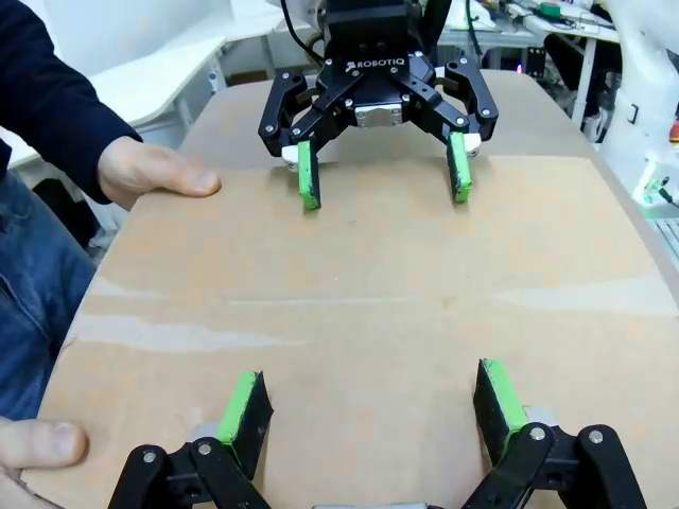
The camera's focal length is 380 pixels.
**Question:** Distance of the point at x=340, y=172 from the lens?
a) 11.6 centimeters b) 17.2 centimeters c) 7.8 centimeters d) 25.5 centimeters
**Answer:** d

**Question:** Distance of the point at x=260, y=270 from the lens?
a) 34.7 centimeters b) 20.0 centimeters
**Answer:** b

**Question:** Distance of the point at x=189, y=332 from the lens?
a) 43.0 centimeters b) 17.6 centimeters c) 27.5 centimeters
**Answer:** b

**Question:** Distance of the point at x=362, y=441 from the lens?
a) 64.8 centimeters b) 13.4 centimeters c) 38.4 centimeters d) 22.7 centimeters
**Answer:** b

